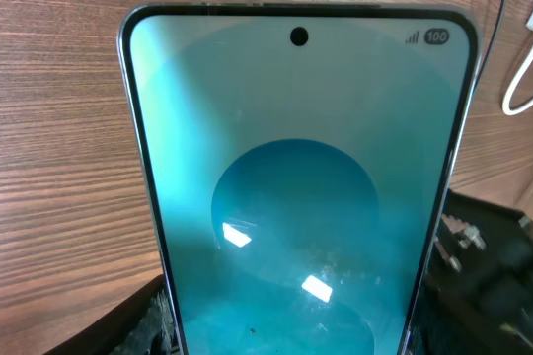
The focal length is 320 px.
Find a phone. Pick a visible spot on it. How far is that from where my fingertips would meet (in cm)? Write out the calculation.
Where the fingertips would meet: pixel (290, 291), depth ~ 9.5 cm
Phone: pixel (299, 100), depth ~ 7.1 cm
Ahead = object depth - fingertip depth = 7.1 - 9.5 = -2.4 cm
Right of the fingertips ~ 0.2 cm
Down from the fingertips ~ -5.1 cm
Distance = sqrt(ahead**2 + right**2 + down**2) = sqrt((-2.4)**2 + 0.2**2 + (-5.1)**2) = 5.6 cm
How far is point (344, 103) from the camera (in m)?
0.072
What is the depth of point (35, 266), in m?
0.223
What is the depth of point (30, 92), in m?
0.166
